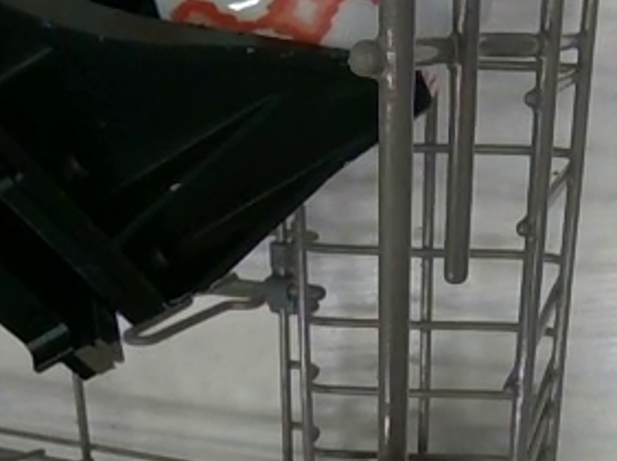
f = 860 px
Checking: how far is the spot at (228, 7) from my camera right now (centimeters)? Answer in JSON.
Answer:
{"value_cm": 19.4}
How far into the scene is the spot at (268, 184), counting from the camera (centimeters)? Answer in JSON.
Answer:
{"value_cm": 19.9}
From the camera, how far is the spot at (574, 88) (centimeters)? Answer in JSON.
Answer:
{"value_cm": 33.3}
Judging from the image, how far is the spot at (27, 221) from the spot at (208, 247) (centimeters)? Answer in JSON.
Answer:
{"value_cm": 3.9}
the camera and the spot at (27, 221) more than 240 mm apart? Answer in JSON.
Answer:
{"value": false}
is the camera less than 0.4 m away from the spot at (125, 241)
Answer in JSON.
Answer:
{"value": true}
